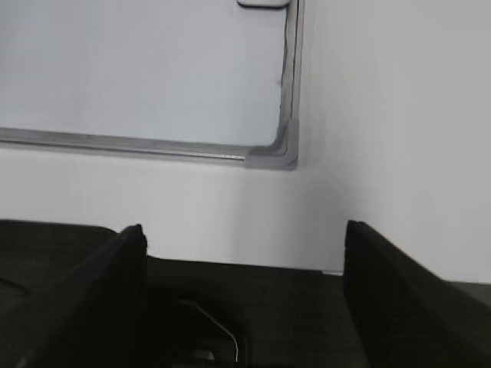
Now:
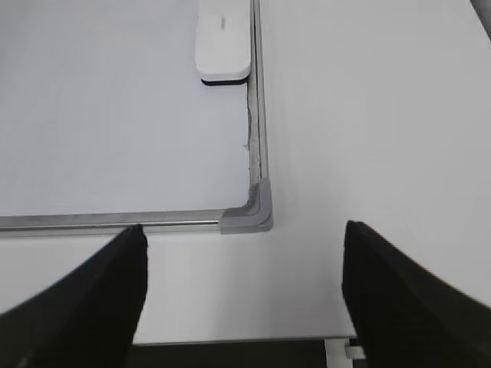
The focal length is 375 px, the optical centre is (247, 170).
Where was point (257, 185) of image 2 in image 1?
[286, 125]
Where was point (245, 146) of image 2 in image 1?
[278, 81]
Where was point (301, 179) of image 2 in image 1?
[330, 122]
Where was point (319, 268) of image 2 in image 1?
[335, 212]
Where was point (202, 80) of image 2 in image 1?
[239, 4]
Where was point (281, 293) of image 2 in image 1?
[297, 230]
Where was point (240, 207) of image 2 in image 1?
[267, 146]
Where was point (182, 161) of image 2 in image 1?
[213, 91]
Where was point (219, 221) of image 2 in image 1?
[244, 158]
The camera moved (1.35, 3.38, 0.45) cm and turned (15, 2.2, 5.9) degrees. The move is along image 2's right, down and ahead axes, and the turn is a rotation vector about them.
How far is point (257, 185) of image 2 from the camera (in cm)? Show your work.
Match in image 1: (286, 125)
Lens distortion: small
With the camera's turn undone = (286, 125) rotated by (-15, -2.2, -5.9) degrees = (272, 221)
Shift in y = 221 - 185 = 36 px
Pixels from centre = 221 - 170 = 51 px
Depth = (focal length × move down - pixels from centre × move ahead) / shift = (375 × 3.38 - 51 × 0.45) / 36 = (1267.5 - 22.95) / 36 = 1244.55 / 36 = 34.6 cm
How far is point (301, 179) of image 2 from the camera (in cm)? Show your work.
Match in image 1: (330, 122)
Lens distortion: small
With the camera's turn undone = (330, 122) rotated by (-15, -2.2, -5.9) degrees = (315, 213)
Shift in y = 213 - 179 = 34 px
Pixels from centre = 213 - 170 = 43 px
Depth = (focal length × move down - pixels from centre × move ahead) / shift = (375 × 3.38 - 43 × 0.45) / 34 = (1267.5 - 19.35) / 34 = 1248.15 / 34 = 36.7 cm
